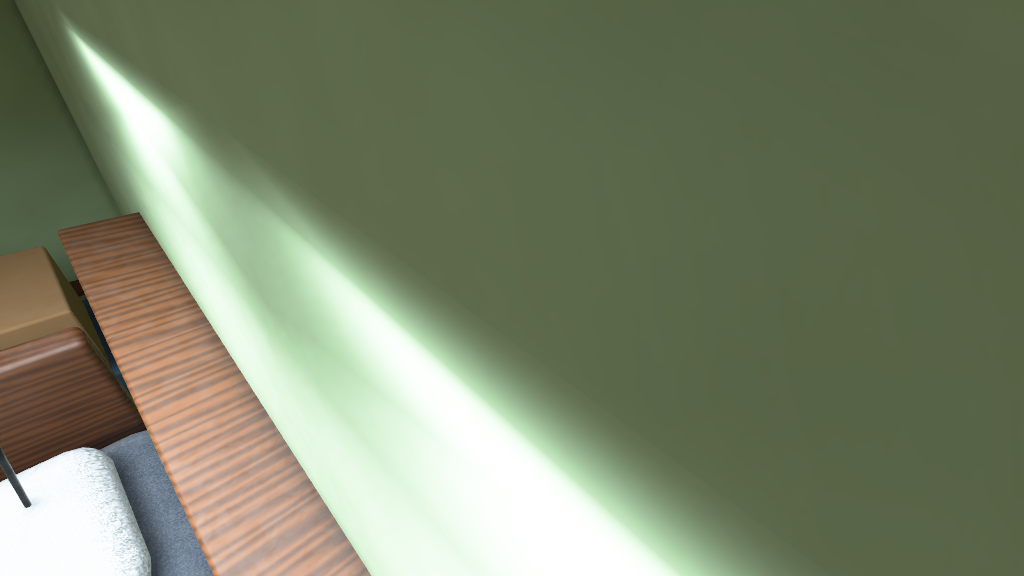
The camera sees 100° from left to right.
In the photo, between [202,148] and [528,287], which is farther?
[202,148]

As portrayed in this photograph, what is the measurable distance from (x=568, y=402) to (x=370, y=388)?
20.6cm

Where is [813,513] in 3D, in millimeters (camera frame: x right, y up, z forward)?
(72, -54, 102)

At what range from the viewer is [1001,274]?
0.07 m

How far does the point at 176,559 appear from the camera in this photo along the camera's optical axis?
1018 mm

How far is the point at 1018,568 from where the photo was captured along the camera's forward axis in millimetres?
77

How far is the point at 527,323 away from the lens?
0.15m

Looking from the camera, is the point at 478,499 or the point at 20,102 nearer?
the point at 478,499

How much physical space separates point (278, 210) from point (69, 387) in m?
1.23

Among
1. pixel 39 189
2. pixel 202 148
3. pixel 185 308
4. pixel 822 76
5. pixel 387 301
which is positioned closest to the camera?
pixel 822 76

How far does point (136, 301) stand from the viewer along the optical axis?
40.24 inches

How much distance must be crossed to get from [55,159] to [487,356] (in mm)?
2624

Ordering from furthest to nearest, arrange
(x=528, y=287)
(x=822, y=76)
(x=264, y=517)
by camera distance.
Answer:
(x=264, y=517), (x=528, y=287), (x=822, y=76)

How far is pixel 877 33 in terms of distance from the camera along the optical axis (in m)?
0.06

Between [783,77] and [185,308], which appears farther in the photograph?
[185,308]

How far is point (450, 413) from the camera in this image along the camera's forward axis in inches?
9.03

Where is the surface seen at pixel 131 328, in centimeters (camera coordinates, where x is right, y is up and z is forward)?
(-85.9, -9.1, 96.8)

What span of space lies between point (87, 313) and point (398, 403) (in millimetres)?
2053

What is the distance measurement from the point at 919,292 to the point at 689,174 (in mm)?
44

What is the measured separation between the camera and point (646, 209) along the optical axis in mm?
102

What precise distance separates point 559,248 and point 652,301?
3.1cm

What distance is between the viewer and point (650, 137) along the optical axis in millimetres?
94

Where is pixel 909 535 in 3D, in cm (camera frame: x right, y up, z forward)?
(8.2, -5.1, 8.8)
